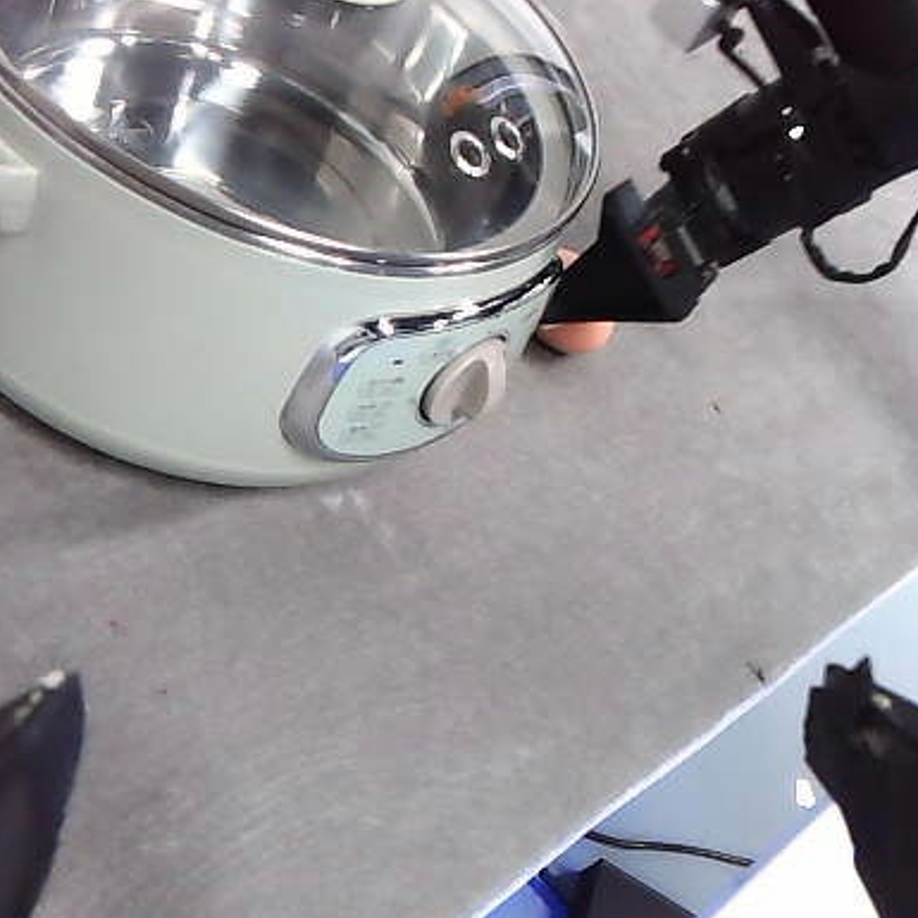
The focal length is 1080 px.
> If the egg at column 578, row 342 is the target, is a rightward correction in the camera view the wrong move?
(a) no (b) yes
a
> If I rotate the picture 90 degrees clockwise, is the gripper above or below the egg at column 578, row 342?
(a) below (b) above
b
